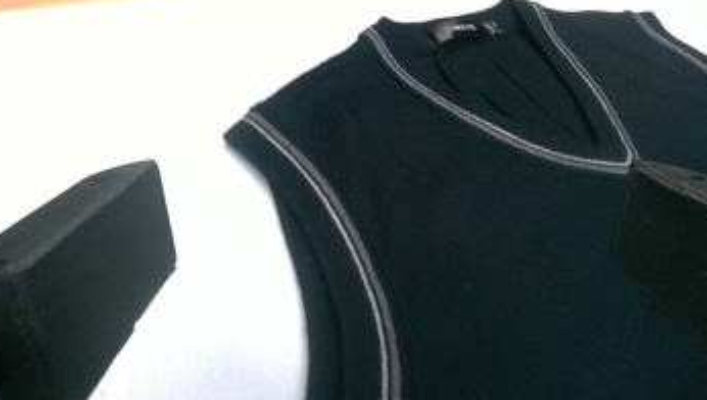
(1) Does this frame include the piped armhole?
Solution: yep
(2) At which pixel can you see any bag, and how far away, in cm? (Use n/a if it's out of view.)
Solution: n/a
